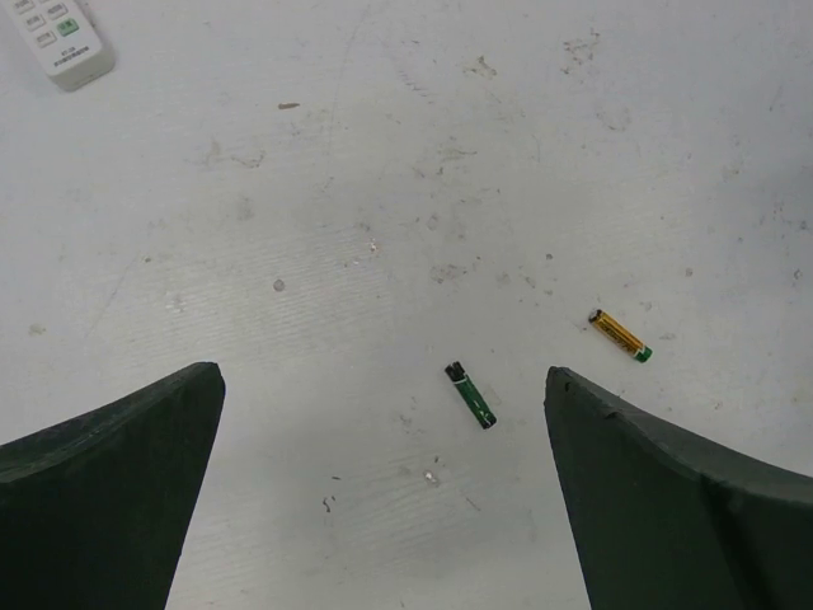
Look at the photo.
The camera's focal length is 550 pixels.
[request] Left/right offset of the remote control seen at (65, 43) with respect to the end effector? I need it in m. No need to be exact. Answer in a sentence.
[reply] To be in line with the remote control seen at (65, 43), the fingertips should slide 0.18 meters left.
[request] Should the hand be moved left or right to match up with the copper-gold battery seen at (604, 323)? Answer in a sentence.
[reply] With the gripper as reference, the copper-gold battery seen at (604, 323) sits to the right.
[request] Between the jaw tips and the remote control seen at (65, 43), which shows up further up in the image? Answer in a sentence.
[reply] In the image, the remote control seen at (65, 43) appears further up.
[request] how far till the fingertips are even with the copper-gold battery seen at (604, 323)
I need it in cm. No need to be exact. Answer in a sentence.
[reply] Only counting the approach direction, the copper-gold battery seen at (604, 323) is forward of the fingertip plane by 13 centimeters.
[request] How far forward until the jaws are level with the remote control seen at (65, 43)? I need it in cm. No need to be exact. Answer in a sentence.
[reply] Depth-wise, along the approach, the remote control seen at (65, 43) lies in front of the fingers by 22 centimeters.
